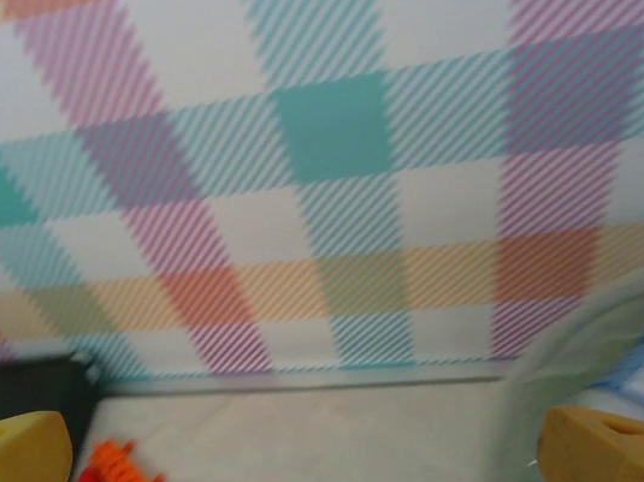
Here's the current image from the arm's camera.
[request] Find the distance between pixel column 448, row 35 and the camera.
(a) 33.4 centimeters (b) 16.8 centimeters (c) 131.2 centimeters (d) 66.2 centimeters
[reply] (a)
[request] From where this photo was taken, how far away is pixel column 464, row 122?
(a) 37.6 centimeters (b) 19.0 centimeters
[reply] (a)
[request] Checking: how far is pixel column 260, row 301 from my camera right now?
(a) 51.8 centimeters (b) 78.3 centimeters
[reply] (a)
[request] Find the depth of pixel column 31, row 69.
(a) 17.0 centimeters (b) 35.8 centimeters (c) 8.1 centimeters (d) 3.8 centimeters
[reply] (b)
